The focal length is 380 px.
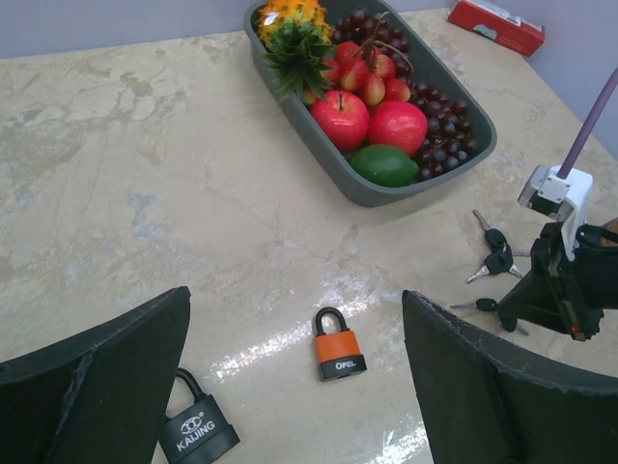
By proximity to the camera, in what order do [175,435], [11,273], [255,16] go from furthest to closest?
[255,16], [11,273], [175,435]

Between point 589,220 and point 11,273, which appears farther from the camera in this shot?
point 589,220

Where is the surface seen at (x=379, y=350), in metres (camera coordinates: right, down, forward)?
(0.069, 0.123, 0.402)

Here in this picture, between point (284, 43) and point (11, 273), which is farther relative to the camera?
point (284, 43)

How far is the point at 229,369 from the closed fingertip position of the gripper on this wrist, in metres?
0.246

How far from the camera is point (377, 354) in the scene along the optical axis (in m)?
0.400

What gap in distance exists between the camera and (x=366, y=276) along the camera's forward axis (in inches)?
17.23

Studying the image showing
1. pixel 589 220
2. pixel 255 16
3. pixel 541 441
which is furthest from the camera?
pixel 589 220

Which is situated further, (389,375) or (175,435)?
(389,375)

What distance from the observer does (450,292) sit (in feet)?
1.494

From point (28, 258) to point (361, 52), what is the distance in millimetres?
443

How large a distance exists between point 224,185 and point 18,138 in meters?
0.229

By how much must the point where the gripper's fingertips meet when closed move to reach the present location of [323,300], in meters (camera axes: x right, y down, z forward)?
(0.017, 0.047, 0.264)

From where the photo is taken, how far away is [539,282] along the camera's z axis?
0.358m

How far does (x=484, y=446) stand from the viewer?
7.7 centimetres

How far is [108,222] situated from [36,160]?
11.0cm

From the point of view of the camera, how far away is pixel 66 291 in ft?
1.165

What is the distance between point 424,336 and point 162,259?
13.16 inches

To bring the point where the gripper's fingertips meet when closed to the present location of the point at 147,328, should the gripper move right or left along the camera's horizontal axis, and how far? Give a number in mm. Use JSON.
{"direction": "left", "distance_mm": 41}

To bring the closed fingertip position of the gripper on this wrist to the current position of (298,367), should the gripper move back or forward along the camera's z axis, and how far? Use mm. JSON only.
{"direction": "forward", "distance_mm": 226}

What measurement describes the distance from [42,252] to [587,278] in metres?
0.504

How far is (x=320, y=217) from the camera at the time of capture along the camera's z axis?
458 millimetres

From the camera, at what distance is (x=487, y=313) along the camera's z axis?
454mm

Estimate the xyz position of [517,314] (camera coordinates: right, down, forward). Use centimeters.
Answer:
(22.2, 8.7, 41.0)

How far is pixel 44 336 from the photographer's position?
334mm

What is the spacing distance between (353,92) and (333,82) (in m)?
0.029

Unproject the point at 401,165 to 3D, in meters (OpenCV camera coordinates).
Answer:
(0.100, -0.080, 0.436)
